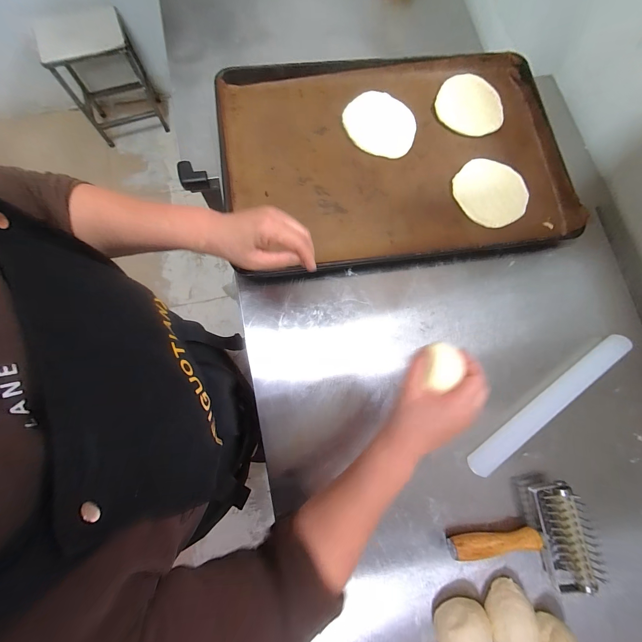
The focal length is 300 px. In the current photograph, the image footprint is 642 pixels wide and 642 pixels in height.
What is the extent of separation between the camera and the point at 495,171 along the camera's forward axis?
0.53 meters

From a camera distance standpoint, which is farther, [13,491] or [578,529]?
[578,529]

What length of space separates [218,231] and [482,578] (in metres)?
0.57

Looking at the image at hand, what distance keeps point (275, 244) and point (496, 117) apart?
0.54m

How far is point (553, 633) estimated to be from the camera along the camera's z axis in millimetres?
370

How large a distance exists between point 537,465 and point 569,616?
7.31 inches

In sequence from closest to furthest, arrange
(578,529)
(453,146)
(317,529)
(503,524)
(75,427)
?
(75,427), (317,529), (578,529), (503,524), (453,146)

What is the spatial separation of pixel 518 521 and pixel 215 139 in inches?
79.85

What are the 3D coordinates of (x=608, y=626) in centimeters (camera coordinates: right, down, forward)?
(38.3, 40.6, 39.7)

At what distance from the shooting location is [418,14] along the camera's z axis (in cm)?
79.1

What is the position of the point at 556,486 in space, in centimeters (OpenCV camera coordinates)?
(32.3, 22.7, 40.9)

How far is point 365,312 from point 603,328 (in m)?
0.41

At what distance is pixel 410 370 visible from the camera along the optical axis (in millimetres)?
334

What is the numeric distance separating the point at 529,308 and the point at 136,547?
58.7cm

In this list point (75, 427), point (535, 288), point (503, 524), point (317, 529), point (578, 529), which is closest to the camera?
point (75, 427)

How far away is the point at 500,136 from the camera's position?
1.849ft

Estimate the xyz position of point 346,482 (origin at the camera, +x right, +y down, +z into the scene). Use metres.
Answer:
(0.027, 0.170, 0.313)

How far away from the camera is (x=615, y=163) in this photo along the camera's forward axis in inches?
22.19

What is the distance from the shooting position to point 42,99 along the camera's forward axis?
1.44 meters

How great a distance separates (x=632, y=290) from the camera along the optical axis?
528mm

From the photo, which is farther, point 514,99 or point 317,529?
point 514,99

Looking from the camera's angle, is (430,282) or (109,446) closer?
(109,446)

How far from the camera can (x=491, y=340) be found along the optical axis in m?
0.49
